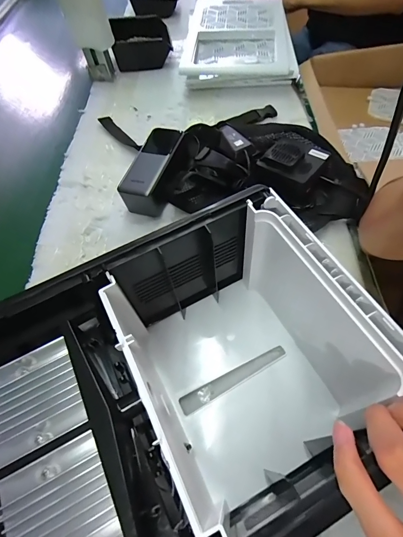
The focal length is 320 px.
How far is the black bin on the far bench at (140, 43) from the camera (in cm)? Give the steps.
Opposite edges: (112, 46), (172, 46)
Real size ≈ 13.7 cm
Size in pixels = 172 - 112 = 60 px
Distance = focal length · real size / size in pixels = 320 · 13.7 / 60 = 73.1 cm
